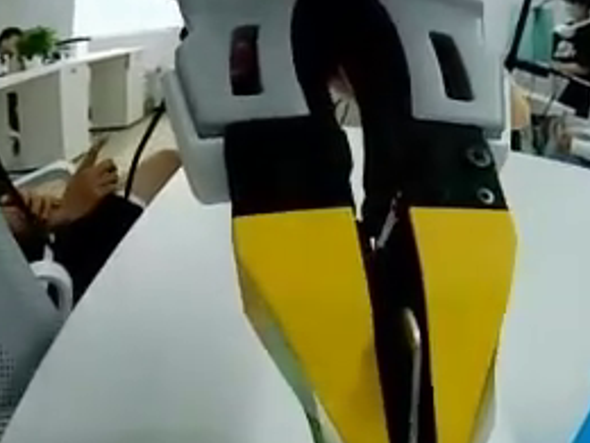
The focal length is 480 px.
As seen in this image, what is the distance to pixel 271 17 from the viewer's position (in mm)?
109

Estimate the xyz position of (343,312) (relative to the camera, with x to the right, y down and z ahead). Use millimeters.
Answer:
(8, 14, 73)

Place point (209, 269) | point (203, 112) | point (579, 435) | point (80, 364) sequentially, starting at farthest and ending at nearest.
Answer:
point (209, 269)
point (80, 364)
point (579, 435)
point (203, 112)

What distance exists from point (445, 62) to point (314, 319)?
71mm

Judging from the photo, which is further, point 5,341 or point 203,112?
point 5,341

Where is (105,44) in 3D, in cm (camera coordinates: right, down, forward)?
(-191.5, -184.9, 431.3)

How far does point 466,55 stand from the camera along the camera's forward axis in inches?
4.25

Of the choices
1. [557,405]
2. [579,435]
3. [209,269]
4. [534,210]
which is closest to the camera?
[579,435]

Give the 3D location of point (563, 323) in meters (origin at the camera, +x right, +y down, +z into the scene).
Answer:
(0.183, 0.064, 0.286)

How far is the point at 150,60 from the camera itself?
14.354 feet

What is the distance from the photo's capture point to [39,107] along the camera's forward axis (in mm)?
3060

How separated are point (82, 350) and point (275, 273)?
0.215m

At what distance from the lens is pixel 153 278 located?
1.050 feet

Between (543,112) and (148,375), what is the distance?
2.372 m

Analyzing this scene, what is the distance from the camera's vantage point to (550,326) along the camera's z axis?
0.930ft

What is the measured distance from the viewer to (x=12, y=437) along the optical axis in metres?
0.186

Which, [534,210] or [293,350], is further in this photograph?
[534,210]

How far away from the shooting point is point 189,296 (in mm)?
298

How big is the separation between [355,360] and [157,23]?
15.950 feet

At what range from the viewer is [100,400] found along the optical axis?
212 millimetres

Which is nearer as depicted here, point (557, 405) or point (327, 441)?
point (327, 441)

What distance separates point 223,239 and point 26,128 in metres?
3.466

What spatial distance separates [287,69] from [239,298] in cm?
21.5
